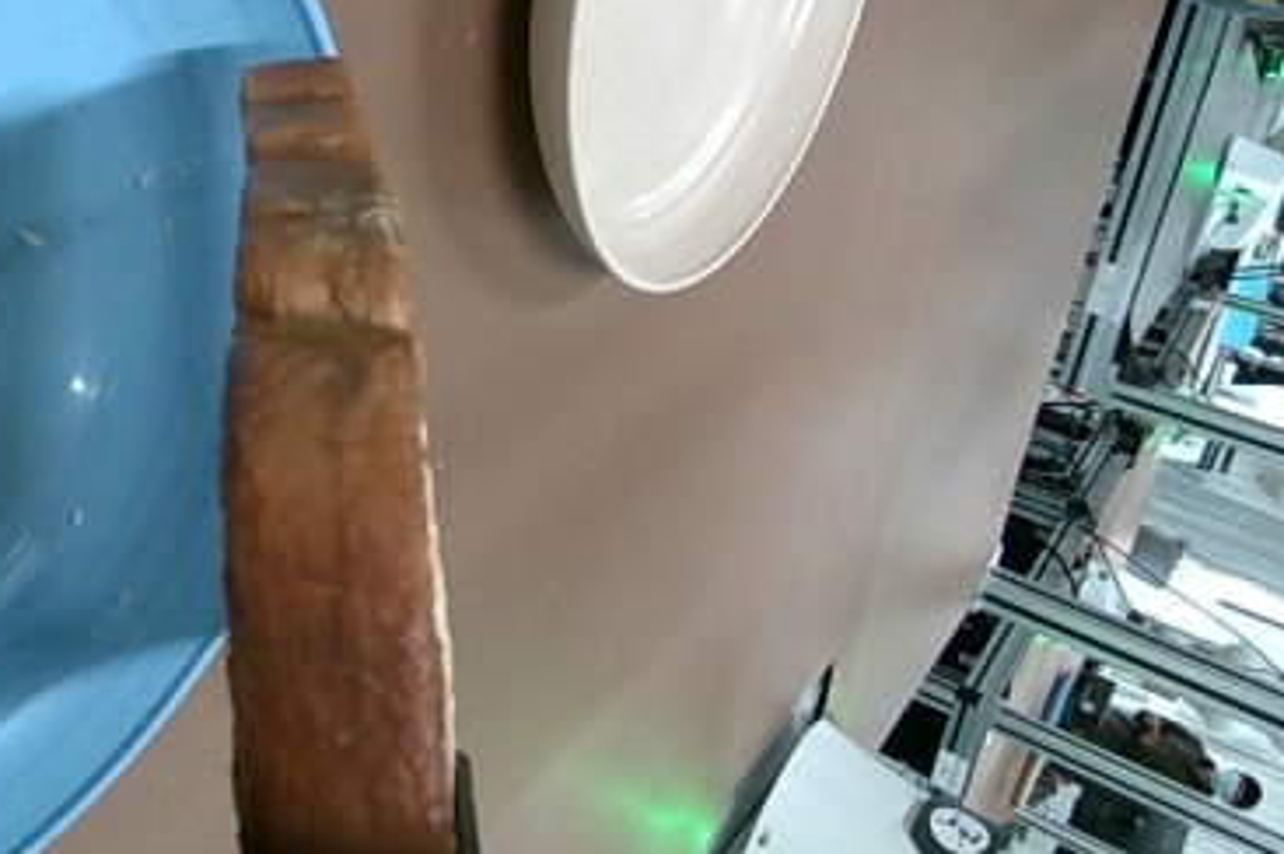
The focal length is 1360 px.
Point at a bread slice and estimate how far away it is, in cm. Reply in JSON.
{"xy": [341, 694], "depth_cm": 11.5}
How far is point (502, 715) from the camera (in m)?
0.485
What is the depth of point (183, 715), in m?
0.323
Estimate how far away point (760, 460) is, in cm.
64.3
